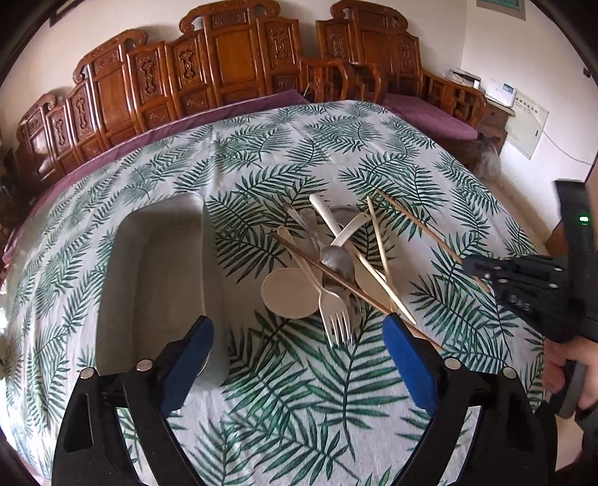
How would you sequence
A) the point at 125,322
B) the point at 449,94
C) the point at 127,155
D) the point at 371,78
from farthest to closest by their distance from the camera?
the point at 449,94
the point at 371,78
the point at 127,155
the point at 125,322

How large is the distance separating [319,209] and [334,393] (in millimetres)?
185

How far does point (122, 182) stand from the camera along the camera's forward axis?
1.246 feet

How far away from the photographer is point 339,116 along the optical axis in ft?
1.639

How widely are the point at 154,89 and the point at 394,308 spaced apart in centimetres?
134.9

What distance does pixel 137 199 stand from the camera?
33.4 cm

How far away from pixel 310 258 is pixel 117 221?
1.114 feet

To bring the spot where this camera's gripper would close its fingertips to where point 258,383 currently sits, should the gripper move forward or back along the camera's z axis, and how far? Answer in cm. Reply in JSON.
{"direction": "forward", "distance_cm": 4.1}

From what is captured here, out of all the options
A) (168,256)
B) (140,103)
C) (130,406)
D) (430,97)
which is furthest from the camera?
(430,97)

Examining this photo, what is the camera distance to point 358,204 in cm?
29.6

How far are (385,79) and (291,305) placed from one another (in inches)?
31.82

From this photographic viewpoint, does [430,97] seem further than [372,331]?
Yes

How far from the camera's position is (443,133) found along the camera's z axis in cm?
74.1

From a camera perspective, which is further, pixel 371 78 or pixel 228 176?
pixel 371 78

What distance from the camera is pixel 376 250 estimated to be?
0.251m

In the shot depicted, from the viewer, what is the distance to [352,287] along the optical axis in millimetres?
209

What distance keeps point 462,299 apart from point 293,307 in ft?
0.615

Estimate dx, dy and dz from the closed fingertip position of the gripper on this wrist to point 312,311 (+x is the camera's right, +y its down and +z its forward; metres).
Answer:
(0.012, 0.013, 0.061)

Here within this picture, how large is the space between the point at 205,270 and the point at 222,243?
0.269 ft

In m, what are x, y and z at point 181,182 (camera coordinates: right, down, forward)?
(-0.203, -0.125, 0.348)

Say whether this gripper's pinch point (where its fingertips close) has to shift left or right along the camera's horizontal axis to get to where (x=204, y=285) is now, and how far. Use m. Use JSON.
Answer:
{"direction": "left", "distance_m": 0.075}

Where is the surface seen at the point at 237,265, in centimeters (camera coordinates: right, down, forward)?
(-6.7, 1.2, 24.4)

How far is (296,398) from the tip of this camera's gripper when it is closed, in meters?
0.090

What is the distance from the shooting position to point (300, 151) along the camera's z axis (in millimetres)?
383

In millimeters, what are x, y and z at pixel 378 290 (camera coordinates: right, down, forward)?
(78, 35, 215)

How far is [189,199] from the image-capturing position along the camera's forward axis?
0.243m
